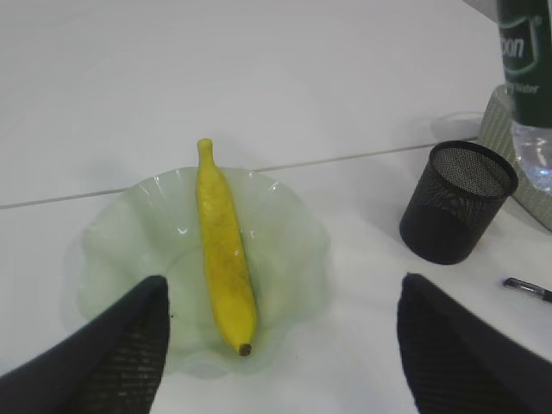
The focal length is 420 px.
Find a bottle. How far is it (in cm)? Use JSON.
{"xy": [523, 21], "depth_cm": 15.7}
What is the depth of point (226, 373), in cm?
35.1
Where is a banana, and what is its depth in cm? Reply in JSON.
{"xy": [227, 273], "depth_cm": 37.3}
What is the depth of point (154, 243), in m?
0.42
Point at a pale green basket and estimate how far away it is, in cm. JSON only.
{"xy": [495, 135], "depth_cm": 54.1}
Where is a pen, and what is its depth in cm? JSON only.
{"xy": [543, 293], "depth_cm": 43.2}
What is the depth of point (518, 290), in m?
0.44
